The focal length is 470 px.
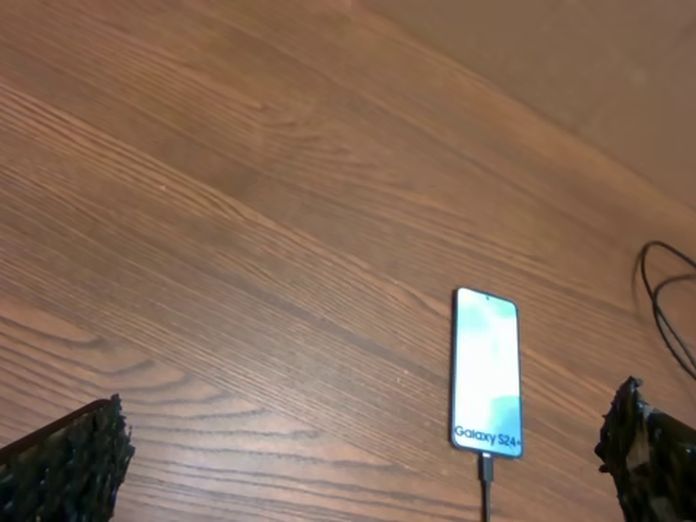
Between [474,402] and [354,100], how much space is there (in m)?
0.354

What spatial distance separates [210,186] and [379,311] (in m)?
0.193

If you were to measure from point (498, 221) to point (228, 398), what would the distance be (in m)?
0.362

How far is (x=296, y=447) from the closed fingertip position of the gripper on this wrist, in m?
0.297

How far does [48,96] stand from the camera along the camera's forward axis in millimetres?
410

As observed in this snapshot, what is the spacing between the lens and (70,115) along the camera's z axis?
410mm

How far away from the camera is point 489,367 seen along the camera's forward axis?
0.455m

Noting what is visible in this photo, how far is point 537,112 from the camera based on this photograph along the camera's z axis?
0.676 m

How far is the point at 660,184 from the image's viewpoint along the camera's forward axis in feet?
2.360

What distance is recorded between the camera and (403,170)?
0.530 metres

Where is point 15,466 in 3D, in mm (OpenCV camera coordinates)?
(-49, 30, 69)

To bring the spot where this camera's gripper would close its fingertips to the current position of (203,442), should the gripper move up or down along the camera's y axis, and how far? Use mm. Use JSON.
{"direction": "down", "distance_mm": 100}

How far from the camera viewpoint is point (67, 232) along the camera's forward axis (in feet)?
1.214

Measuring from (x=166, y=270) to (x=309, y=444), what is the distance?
18.2cm

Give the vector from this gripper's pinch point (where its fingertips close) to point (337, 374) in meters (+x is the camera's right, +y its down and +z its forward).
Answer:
(-0.009, 0.064, 0.308)

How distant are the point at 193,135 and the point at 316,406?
27.5cm

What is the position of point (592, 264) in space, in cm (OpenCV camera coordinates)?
(30.7, 0.5, 58.6)

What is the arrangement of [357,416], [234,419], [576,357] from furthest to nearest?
1. [576,357]
2. [357,416]
3. [234,419]

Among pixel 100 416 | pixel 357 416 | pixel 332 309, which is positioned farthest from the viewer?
pixel 332 309

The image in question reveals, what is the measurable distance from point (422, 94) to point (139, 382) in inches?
18.19

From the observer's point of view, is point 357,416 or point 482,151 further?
point 482,151

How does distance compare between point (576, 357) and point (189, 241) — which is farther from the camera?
point (576, 357)

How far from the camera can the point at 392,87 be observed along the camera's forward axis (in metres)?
0.580

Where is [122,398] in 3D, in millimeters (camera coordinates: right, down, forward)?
(-162, 98, 338)

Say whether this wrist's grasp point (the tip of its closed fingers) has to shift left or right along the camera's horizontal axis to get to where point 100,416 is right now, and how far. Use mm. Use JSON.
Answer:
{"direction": "left", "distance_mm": 45}

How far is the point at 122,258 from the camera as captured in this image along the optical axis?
1.237ft

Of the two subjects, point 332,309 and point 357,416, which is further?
point 332,309
